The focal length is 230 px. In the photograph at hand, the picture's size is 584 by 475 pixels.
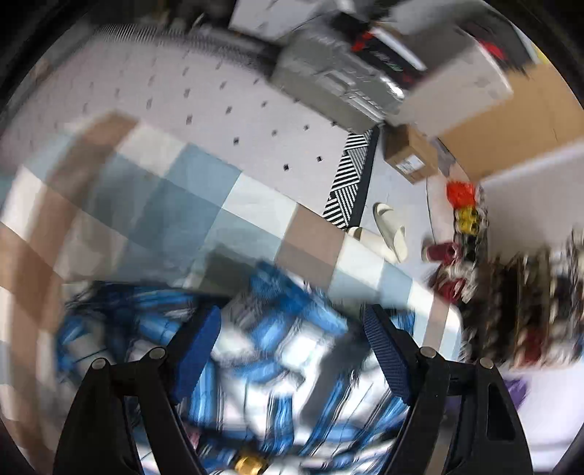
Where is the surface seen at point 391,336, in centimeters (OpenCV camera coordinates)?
(4.4, 3.7, 8.7)

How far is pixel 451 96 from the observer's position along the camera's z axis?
615 mm

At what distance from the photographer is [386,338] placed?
3.47 inches

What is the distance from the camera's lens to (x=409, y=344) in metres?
0.081

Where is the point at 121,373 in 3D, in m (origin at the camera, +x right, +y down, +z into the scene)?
(-0.063, 0.046, 0.057)

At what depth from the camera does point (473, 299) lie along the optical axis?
0.944 meters

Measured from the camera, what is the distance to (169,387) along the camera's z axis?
0.190ft

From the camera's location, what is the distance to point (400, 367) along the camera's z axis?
2.81 inches

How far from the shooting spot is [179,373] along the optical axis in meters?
0.064

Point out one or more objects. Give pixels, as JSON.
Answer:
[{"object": "checked cloth", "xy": [183, 205]}, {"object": "grey case", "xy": [339, 84]}, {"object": "shirt", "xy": [277, 351]}, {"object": "grey dotted mattress", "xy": [204, 95]}]

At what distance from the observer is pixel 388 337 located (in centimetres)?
8.7
